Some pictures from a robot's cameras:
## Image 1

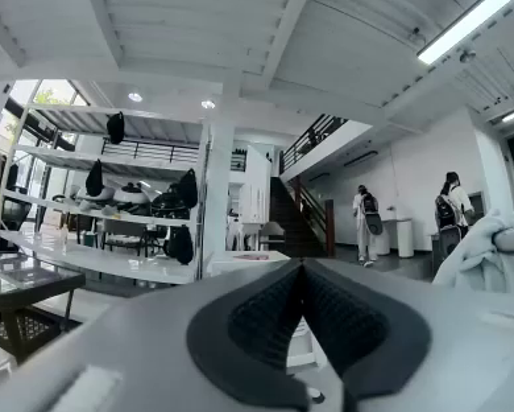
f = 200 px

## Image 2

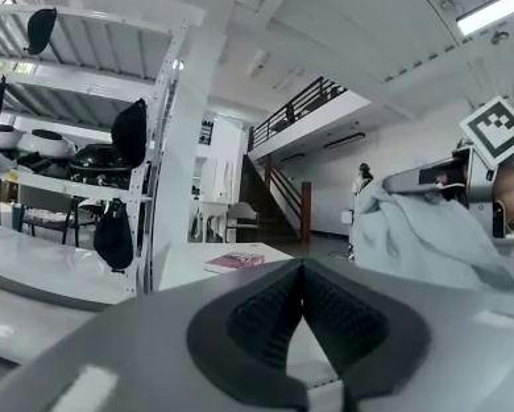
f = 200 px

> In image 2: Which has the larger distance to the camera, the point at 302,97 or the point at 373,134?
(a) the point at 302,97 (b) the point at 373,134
a
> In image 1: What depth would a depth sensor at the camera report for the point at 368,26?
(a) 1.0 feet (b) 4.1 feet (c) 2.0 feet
b
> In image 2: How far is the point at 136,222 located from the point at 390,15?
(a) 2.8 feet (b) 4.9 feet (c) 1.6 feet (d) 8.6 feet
d
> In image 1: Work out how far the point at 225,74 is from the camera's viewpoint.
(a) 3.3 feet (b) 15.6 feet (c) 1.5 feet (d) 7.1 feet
d
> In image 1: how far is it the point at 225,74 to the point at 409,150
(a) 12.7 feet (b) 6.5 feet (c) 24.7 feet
a
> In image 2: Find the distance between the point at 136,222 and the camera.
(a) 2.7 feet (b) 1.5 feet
a
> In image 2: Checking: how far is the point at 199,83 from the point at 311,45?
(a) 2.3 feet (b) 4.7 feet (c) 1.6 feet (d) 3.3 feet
b
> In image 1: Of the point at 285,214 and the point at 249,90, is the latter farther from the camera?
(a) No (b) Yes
a
